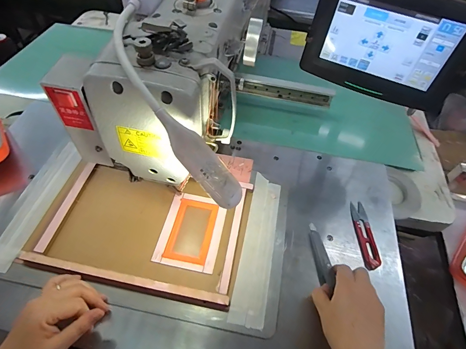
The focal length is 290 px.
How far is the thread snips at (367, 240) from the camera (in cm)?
47.2
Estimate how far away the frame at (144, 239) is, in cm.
44.9
